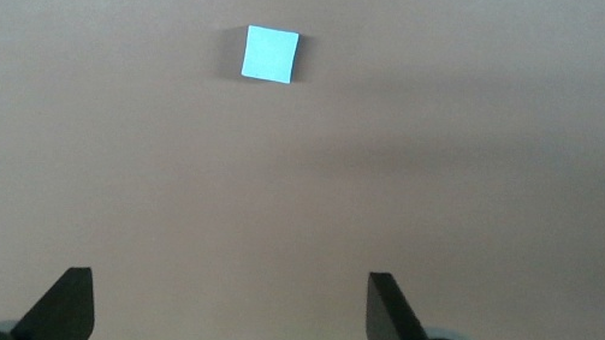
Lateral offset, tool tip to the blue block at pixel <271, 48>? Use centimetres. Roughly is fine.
Roughly 2 cm to the right.
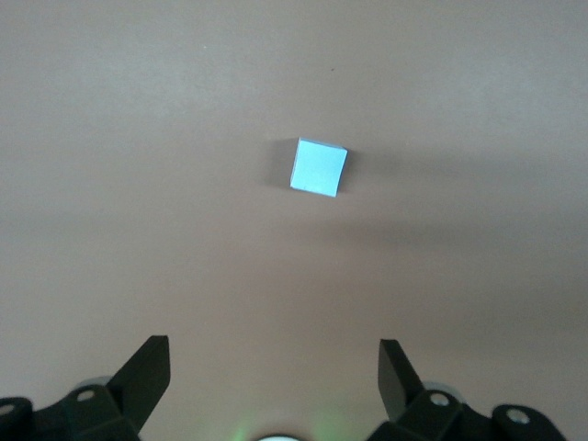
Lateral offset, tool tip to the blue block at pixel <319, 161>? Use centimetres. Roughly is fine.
Roughly 4 cm to the right.
